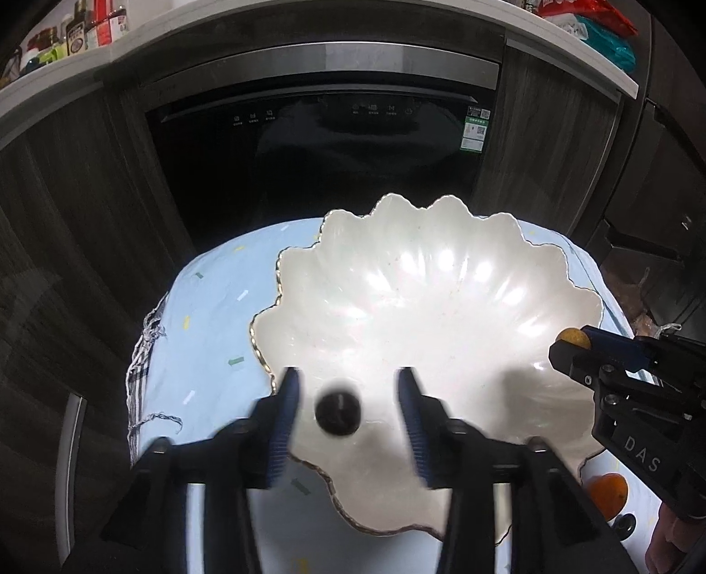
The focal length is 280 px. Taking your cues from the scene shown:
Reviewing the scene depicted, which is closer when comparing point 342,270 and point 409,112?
point 342,270

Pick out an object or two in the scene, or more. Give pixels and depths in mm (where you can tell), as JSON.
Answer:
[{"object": "orange fruit", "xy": [607, 494]}, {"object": "dark round fruit", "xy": [338, 413]}, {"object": "white scalloped bowl", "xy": [442, 285], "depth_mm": 263}, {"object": "light blue cloth", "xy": [216, 313], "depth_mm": 246}]

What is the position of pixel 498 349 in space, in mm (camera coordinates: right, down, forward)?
(130, 54, 220)

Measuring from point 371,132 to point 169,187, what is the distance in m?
0.390

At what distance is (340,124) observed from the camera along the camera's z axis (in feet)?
1.278

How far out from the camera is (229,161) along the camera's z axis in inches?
16.45

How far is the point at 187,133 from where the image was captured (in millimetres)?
361

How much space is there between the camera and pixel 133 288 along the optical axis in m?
0.390

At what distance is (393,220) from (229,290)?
177 mm

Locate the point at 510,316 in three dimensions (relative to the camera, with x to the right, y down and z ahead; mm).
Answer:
(154, 27, 241)

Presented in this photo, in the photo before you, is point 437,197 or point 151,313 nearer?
point 151,313

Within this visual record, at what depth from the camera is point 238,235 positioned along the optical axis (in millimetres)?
546

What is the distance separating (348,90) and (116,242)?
445mm

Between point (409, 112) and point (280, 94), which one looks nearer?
point (280, 94)

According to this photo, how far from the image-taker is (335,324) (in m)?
0.222

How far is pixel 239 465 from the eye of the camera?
2.35 inches

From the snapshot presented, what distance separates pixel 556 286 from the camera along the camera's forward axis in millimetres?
217

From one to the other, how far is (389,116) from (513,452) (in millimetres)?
450
